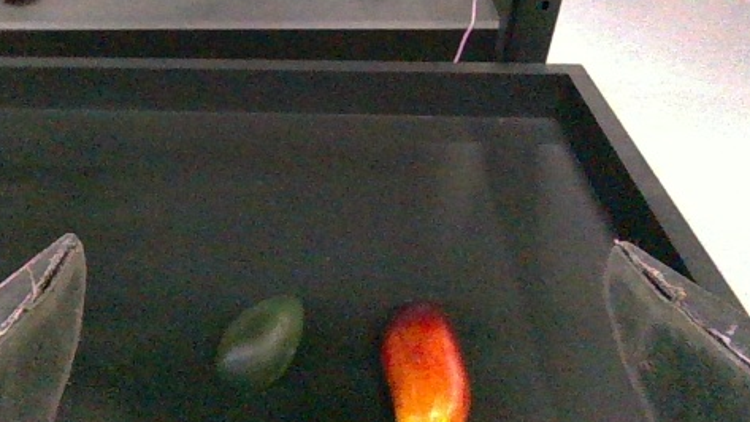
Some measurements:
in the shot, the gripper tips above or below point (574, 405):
above
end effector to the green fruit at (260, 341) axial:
27.1 centimetres
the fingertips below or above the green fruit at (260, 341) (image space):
above
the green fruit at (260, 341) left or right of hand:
left
